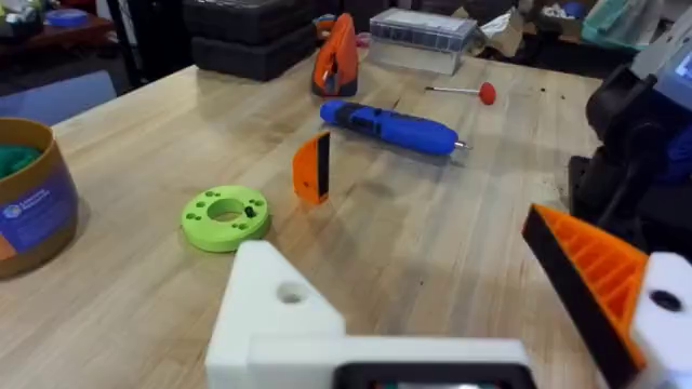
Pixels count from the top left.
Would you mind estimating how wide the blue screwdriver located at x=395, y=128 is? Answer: 46 millimetres
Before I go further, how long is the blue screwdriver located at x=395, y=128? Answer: 202 millimetres
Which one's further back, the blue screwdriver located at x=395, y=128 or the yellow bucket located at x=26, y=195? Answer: the blue screwdriver
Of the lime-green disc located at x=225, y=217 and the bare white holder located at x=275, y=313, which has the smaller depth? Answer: the bare white holder
